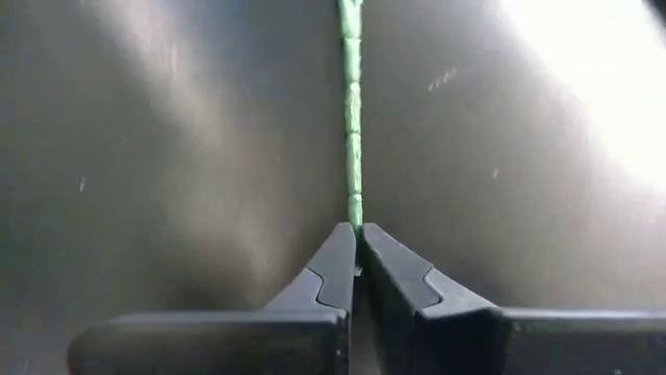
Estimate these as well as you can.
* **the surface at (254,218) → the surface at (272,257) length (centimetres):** 1.3
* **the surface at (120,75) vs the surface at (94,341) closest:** surface at (94,341)
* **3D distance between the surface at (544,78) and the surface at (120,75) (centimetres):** 13.9
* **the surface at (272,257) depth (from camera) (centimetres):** 10.0
